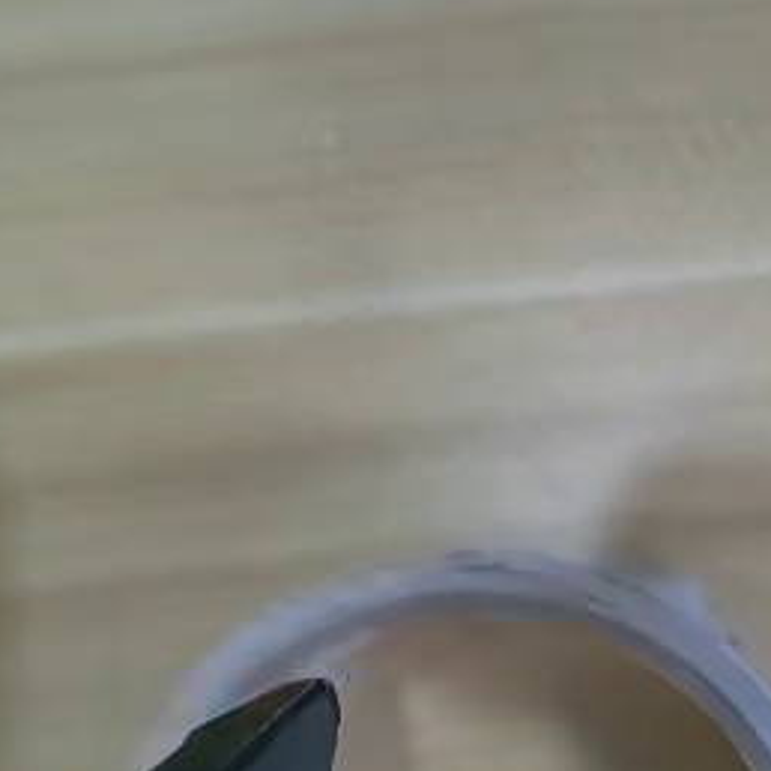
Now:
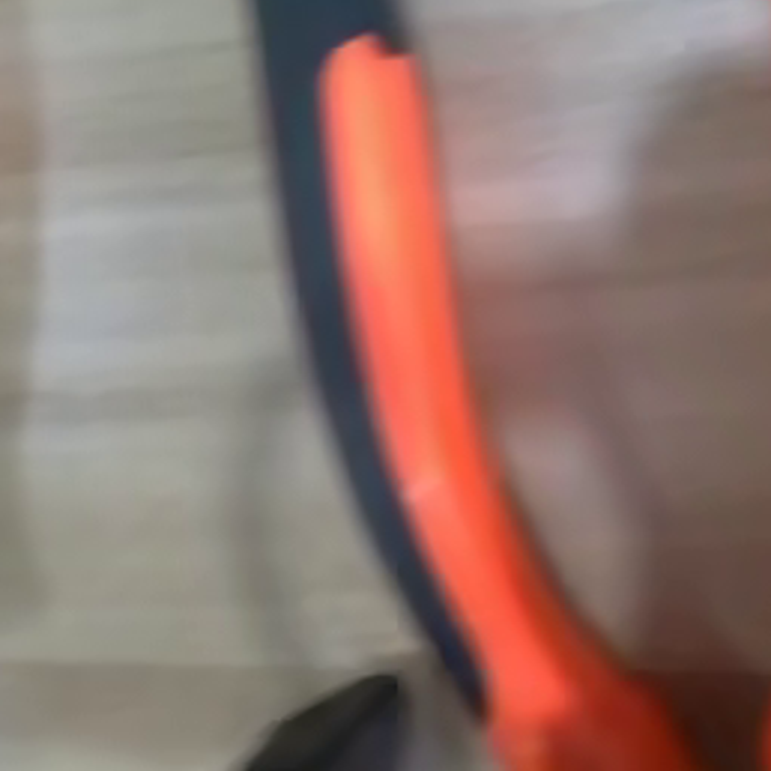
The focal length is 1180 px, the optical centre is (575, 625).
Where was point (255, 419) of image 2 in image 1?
out of view
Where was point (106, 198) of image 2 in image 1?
out of view
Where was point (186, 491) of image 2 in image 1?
out of view
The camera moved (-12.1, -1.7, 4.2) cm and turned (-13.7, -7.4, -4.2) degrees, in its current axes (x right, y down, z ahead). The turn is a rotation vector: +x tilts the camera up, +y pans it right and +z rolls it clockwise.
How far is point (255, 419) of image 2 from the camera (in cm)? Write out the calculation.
Match in image 1: out of view, so can't triangulate
Depth by eye ≈ 13.0 cm
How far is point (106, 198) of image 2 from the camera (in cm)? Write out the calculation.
Match in image 1: out of view, so can't triangulate
Depth by eye ≈ 12.8 cm
